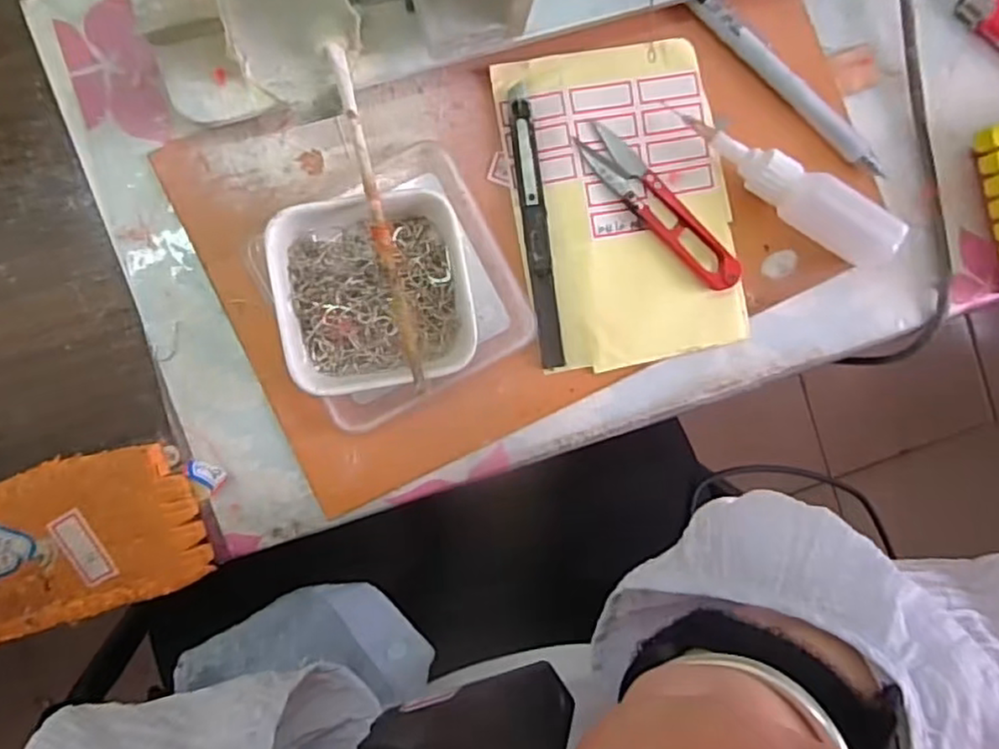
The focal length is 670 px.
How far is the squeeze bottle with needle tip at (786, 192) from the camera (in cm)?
32.3
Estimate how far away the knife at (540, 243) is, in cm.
32.0
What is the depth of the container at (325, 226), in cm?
29.8
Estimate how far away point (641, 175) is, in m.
0.32
